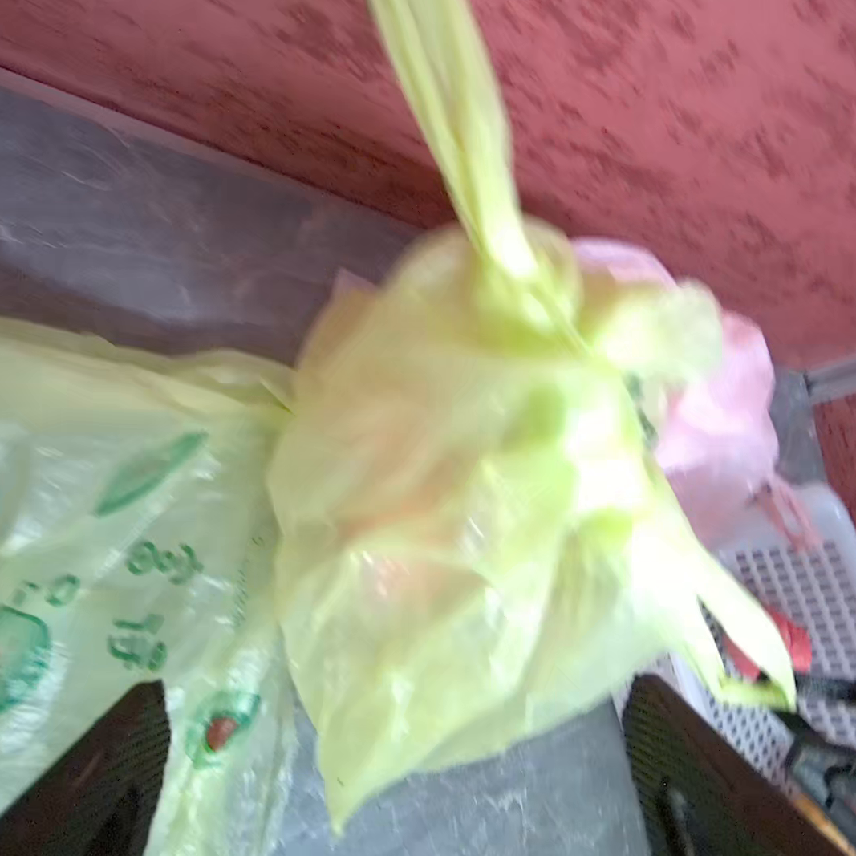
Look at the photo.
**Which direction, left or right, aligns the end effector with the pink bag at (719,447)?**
right

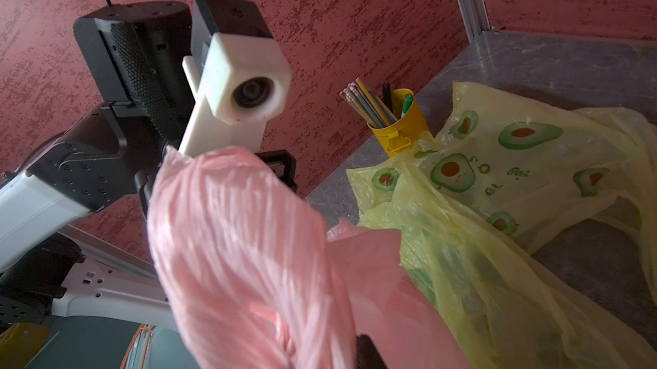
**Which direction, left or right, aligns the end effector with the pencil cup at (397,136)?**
right

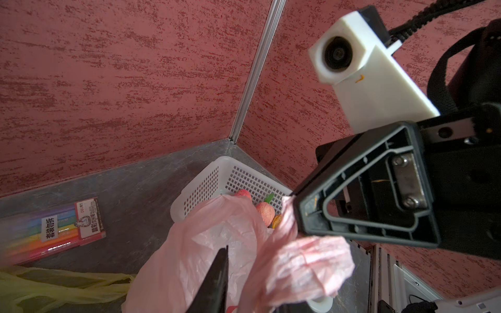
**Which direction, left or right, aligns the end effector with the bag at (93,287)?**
left

